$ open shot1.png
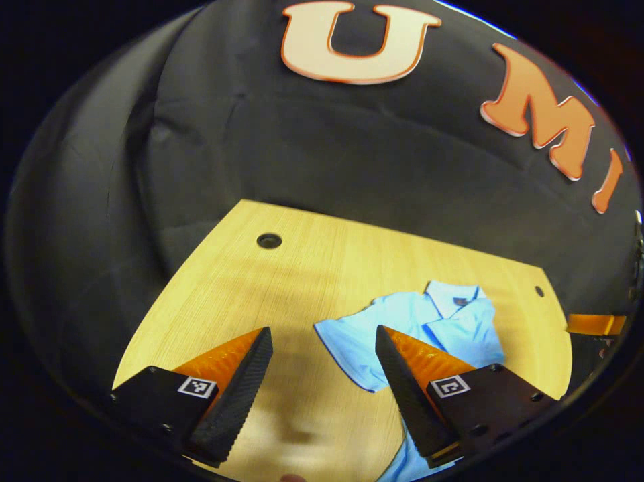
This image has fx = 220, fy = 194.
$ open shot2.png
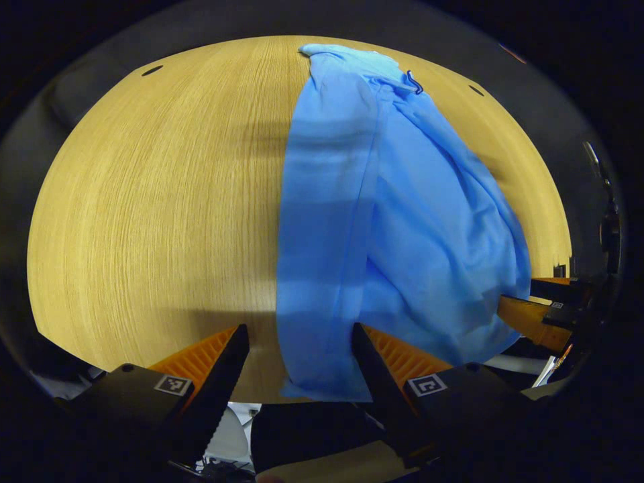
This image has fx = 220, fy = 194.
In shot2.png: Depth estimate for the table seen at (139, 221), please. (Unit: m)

0.133 metres

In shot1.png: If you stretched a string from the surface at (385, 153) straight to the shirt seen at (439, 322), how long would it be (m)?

0.376 metres

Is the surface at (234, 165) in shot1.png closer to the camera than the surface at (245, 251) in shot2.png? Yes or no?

no

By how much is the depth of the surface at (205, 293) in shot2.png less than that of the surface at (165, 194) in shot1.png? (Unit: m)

0.292 metres

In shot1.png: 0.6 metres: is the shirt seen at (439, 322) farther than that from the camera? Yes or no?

no

